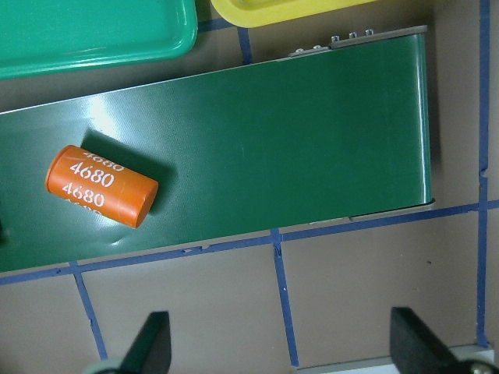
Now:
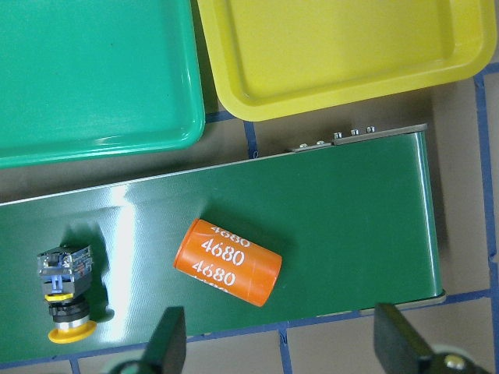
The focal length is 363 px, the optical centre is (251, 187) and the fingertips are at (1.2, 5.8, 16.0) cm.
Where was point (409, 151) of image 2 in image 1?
[408, 54]
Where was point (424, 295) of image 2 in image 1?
[414, 202]
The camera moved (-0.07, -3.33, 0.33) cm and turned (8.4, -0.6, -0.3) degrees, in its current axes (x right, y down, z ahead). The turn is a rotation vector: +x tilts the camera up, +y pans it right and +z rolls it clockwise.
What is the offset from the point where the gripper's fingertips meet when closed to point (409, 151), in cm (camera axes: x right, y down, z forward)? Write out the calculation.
Match in image 1: (408, 54)
Lens distortion: small
With the camera's turn undone = (408, 54) rotated by (-8.4, 0.6, 0.3) degrees = (407, 112)
Shift in y = 112 − 151 = -39 px
Pixels from centre = 112 − 187 = -75 px
Depth = (focal length × move down − pixels from centre × move ahead) ÷ shift = (363 × (-3.33) − (-75) × 0.33) ÷ (-39) = (-1208.79 − (-24.75)) ÷ (-39) = -1184.04 ÷ (-39) = 30.4 cm
Right of the camera = (x − centre x) × depth ÷ focal length = (409 − 251) × 30.4 ÷ 363 = 13.2 cm
Down from the camera = (y − centre y) × depth ÷ focal length = (151 − 187) × 30.4 ÷ 363 = -3.0 cm
From the fingertips = (right, down, depth) − fingertips = (13.2, -3.0, 30.4) − (1.2, 5.8, 16.0) = (12.0, -8.8, 14.4) cm
Between the fingers? no
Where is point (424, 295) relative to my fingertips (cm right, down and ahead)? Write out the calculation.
Match in image 1: (414, 202)
Lens distortion: small
With the camera's turn undone = (414, 202) rotated by (-8.4, 0.6, 0.3) degrees = (421, 257)
Shift in y = 257 − 295 = -38 px
Pixels from centre = 257 − 187 = 70 px
Depth = (focal length × move down − pixels from centre × move ahead) ÷ shift = (363 × (-3.33) − 70 × 0.33) ÷ (-38) = (-1208.79 − 23.1) ÷ (-38) = -1231.89 ÷ (-38) = 32.4 cm
Right of the camera = (x − centre x) × depth ÷ focal length = (424 − 251) × 32.4 ÷ 363 = 15.4 cm
Down from the camera = (y − centre y) × depth ÷ focal length = (295 − 187) × 32.4 ÷ 363 = 9.6 cm
From the fingertips = (right, down, depth) − fingertips = (15.4, 9.6, 32.4) − (1.2, 5.8, 16.0) = (14.2, 3.8, 16.4) cm
Between the fingers? no
